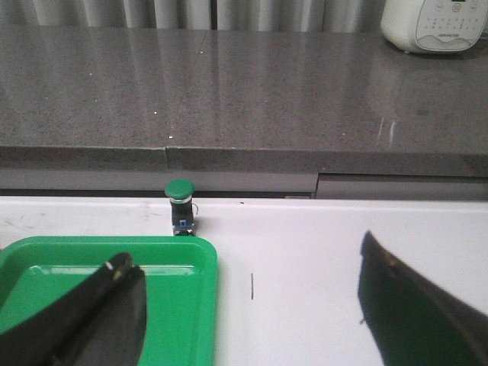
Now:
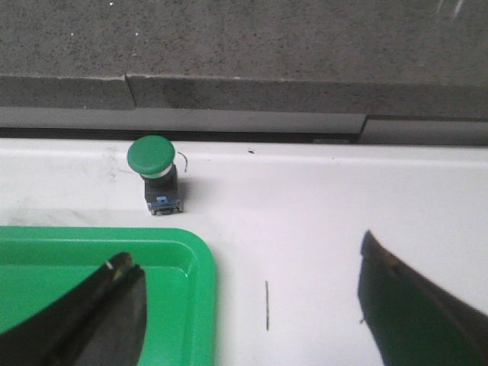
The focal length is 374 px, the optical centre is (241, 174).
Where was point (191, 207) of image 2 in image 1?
[200, 233]
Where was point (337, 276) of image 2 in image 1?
[300, 271]
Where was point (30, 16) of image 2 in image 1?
[105, 118]
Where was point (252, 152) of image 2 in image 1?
[242, 202]
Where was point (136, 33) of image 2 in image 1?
[172, 127]
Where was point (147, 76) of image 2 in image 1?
[178, 147]
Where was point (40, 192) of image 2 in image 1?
[98, 224]
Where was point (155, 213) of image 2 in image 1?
[177, 234]
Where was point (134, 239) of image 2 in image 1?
[165, 241]
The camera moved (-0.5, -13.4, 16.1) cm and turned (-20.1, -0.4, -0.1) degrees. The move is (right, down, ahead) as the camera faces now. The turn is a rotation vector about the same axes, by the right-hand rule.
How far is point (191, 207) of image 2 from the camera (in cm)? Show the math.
Same point in image 1: (200, 233)
Lens distortion: small
With the camera's turn undone = (200, 233) rotated by (20.1, 0.4, 0.1) degrees = (202, 100)
Shift in y = 100 - 207 = -107 px
Pixels from centre = 100 - 174 = -74 px
Depth = (focal length · move down - pixels from centre · move ahead) / shift = (374 · (-13.4) - (-74) · 16.1) / (-107) = (-5011.6 - (-1191.4)) / (-107) = -3820.2 / (-107) = 35.7 cm
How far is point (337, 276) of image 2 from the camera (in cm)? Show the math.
Same point in image 1: (300, 271)
Lens distortion: small
With the camera's turn undone = (300, 271) rotated by (20.1, 0.4, 0.1) degrees = (301, 138)
Shift in y = 138 - 276 = -138 px
Pixels from centre = 138 - 174 = -36 px
Depth = (focal length · move down - pixels from centre · move ahead) / shift = (374 · (-13.4) - (-36) · 16.1) / (-138) = (-5011.6 - (-579.6)) / (-138) = -4432 / (-138) = 32.1 cm
